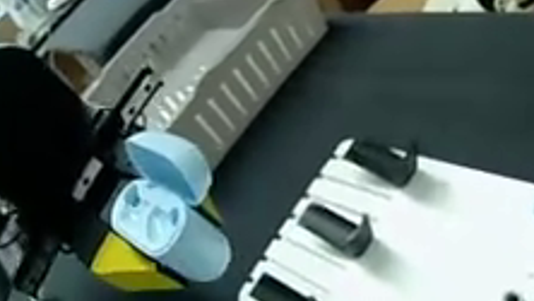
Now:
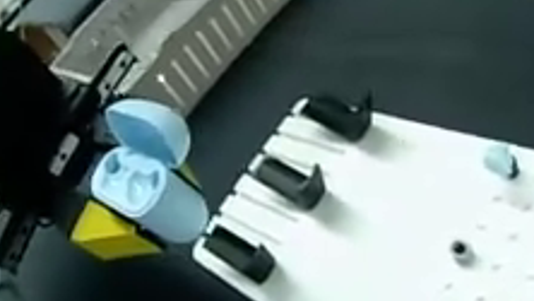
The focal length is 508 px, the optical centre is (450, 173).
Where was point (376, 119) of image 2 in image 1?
[421, 163]
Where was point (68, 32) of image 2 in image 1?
[100, 62]
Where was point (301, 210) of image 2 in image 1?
[349, 258]
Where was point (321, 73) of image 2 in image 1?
[361, 113]
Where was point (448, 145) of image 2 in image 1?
[497, 192]
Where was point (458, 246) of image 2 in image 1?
[510, 297]
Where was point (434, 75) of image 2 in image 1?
[477, 116]
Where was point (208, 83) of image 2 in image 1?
[245, 121]
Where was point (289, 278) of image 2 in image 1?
out of view
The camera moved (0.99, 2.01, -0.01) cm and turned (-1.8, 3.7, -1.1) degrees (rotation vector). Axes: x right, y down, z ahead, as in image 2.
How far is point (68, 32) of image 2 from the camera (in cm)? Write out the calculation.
In image 1: (100, 62)
Lens distortion: too large to triangulate
Depth ≈ 105.9 cm
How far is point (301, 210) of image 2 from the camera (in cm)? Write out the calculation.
In image 1: (349, 258)
Lens distortion: small
Without the rotation = (349, 258) rotated by (1.8, -3.7, 1.1) degrees = (313, 241)
Parallax in y = 241 − 210 = 31 px
Pixels from centre = 241 − 173 = 68 px
Depth = (focal length × move down − pixels from centre × move ahead) ÷ parallax = (508 × 2.01 − 68 × (-0.01)) ÷ 31 = (1021.08 − (-0.68)) ÷ 31 = 1021.76 ÷ 31 = 33.0 cm
